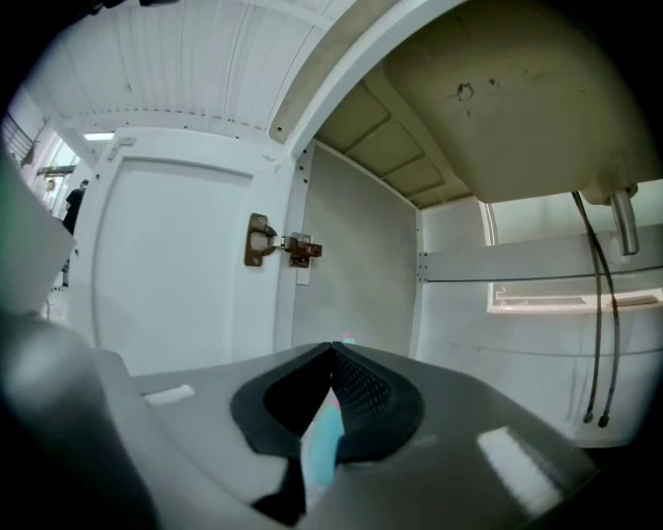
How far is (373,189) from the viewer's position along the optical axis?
0.34 m

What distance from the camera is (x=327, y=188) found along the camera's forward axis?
0.877 ft

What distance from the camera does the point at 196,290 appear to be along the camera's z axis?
0.15 m

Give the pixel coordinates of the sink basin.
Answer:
[518, 105]

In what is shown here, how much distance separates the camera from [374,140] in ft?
0.81

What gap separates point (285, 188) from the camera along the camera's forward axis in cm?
19.2

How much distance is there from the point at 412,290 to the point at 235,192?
18.45 inches

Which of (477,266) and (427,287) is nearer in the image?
(477,266)

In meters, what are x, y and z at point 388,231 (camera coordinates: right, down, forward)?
(0.140, -0.080, 0.362)

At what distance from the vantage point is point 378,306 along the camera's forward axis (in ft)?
1.09

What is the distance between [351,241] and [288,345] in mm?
208

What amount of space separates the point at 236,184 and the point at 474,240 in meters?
0.54

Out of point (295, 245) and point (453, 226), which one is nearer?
point (295, 245)

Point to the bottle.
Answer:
[323,446]

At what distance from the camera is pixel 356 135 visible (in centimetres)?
24.1

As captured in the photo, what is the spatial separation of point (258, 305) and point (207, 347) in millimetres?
85

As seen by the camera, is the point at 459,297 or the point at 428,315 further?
the point at 428,315

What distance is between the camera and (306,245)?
8.14 inches

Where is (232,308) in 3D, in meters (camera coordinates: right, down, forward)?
(-0.113, 0.051, 0.158)
